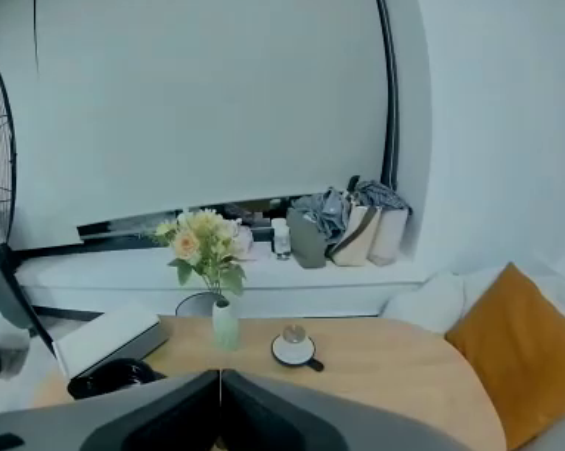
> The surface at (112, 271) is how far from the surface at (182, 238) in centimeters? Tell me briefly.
Close to 89.2 centimeters.
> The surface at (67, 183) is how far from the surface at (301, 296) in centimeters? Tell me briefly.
Close to 124.6 centimeters.
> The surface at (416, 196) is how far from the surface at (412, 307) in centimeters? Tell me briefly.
Close to 41.6 centimeters.
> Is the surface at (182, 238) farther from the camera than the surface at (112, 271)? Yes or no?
No.
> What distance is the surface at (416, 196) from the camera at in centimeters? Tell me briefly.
I'd estimate 83.8 centimeters.
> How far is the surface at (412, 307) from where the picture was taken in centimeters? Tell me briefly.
It's about 81.7 centimeters away.
